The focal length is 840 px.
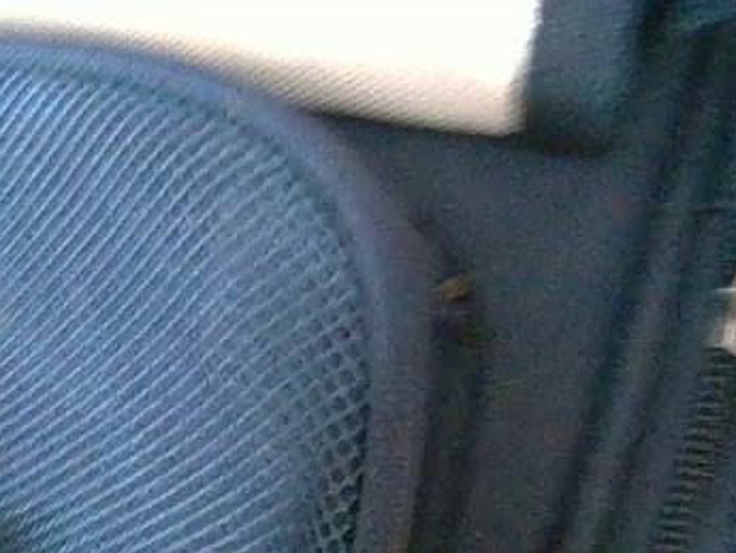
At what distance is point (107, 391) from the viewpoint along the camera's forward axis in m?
0.10

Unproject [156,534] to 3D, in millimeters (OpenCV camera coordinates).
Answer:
(-24, 30, 93)

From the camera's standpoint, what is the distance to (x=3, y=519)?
0.10 meters

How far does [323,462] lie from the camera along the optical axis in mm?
85

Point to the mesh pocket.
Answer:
[7,327]

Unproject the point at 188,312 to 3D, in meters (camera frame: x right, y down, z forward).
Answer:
(-0.021, 0.004, 0.094)

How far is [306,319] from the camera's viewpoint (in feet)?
0.29

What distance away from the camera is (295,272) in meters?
0.09

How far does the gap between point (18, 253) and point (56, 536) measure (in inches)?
1.41

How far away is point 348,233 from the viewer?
8.8 centimetres

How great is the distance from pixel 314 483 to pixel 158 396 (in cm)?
2.2

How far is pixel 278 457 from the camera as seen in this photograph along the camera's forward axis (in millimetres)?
88

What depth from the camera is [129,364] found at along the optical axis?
0.10m

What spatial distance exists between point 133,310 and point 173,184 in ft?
0.05
